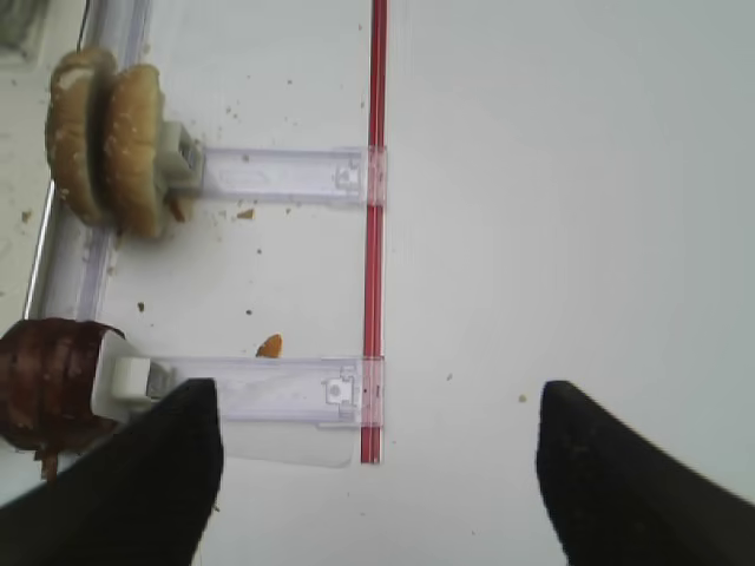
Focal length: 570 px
In gripper-forward terms, how far away is the patties located at 47,383 from the tips, in cm?
12.1 cm.
sideways offset the patties located at 47,383 vs gripper
Use cm.
Left 14.6 cm.
